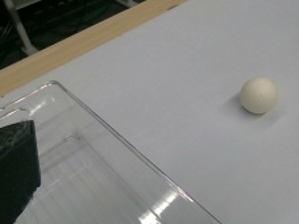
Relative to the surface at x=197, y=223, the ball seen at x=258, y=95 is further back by 0.052 m.
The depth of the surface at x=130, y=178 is 0.279 m.
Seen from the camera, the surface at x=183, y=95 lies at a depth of 0.353 m.
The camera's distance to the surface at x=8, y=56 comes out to 1.683 m.
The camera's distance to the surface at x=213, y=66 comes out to 0.387 m.
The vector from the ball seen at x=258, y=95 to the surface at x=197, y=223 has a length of 0.144 m.
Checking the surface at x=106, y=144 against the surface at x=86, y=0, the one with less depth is the surface at x=106, y=144.
